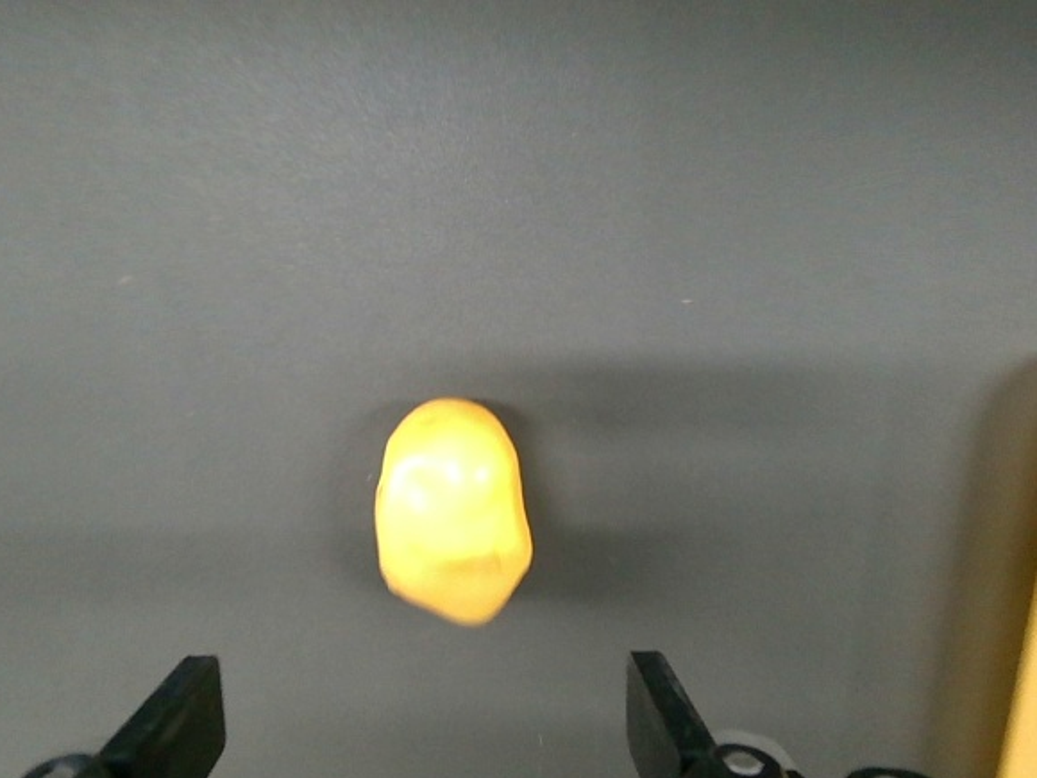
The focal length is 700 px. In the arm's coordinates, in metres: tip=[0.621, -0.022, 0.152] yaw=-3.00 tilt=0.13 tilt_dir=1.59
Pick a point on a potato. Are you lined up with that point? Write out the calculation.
Potato: at (451, 510)
Spot straight below the gripper: (447, 540)
Error right in the picture ≈ 0.002 m
Error up in the picture ≈ 0.012 m
Picture right, in the arm's axes = (cos(yaw), sin(yaw)) = (cos(-3.00), sin(-3.00)) = (-0.990, -0.141)
Picture up, in the arm's axes = (-sin(yaw), cos(yaw)) = (0.141, -0.990)
Move = error right × picture right + error up × picture up = 0.002 × (-0.990, -0.141) + 0.012 × (0.141, -0.990) = (0.000, -0.012) m
Target = tip + move = (0.621, -0.022) + (0.000, -0.012) = (0.621, -0.034) m
Length of the move = √(0.000² + (-0.012)²) = 0.012 m
Lined up (within 0.02 m)? 0.012 < 0.02, so yes
